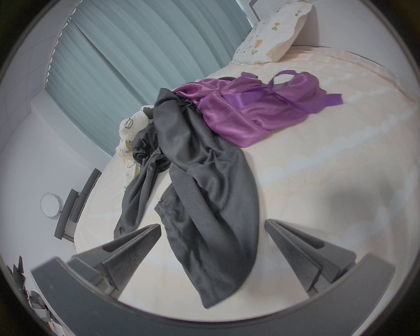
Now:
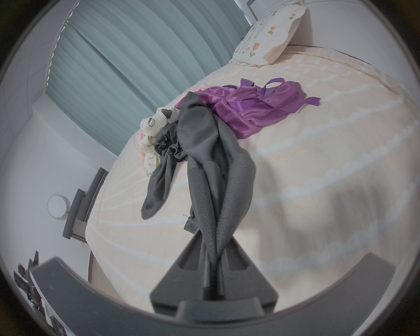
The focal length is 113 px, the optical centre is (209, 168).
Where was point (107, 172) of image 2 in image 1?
[100, 173]
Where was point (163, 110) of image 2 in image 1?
[145, 109]
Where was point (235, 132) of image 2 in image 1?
[233, 136]
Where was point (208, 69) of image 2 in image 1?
[208, 71]
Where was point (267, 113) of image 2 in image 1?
[278, 112]
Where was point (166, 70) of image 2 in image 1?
[164, 71]
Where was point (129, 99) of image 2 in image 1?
[126, 99]
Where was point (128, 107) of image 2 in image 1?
[125, 108]
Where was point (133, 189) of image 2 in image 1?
[114, 200]
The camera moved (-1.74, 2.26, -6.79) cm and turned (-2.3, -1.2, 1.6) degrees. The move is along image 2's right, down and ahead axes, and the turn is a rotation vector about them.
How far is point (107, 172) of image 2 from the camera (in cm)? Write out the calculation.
Match in image 1: (100, 173)
Lens distortion: too large to triangulate
Estimated depth ≈ 201.5 cm
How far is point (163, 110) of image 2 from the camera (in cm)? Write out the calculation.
Match in image 1: (145, 109)
Lens distortion: too large to triangulate
Estimated depth ≈ 28.9 cm
